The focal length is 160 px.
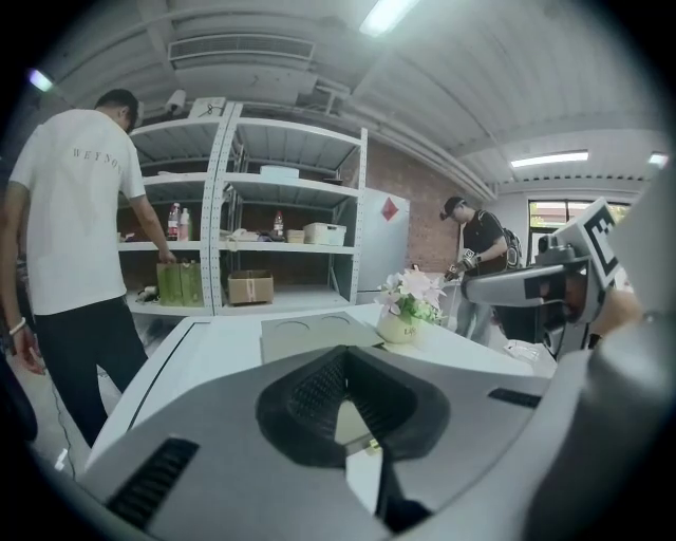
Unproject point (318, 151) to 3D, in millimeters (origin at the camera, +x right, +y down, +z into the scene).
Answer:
(-192, -1038, 1196)

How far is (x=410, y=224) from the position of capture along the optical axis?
7.183ft

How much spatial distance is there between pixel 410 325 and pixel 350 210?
1070mm

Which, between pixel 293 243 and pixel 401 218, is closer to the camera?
pixel 293 243

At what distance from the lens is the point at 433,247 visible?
2.475 m

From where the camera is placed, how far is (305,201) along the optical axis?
138.3cm

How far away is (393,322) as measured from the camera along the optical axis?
1.283ft

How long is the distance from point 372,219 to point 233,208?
48.65 inches

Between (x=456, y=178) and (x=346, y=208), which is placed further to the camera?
(x=456, y=178)

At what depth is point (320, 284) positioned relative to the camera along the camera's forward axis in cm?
169.8

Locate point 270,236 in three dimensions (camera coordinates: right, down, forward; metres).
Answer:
(-0.466, -0.230, 1.006)

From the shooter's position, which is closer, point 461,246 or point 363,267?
point 363,267

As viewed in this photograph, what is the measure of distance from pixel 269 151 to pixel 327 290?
4.569 ft

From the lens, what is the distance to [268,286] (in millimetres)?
978

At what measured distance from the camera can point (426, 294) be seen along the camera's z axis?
13.82 inches

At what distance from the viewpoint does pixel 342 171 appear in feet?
5.550

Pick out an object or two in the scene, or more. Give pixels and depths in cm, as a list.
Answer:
- container [316, 333]: 33.9 cm

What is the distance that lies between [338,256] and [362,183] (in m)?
0.695
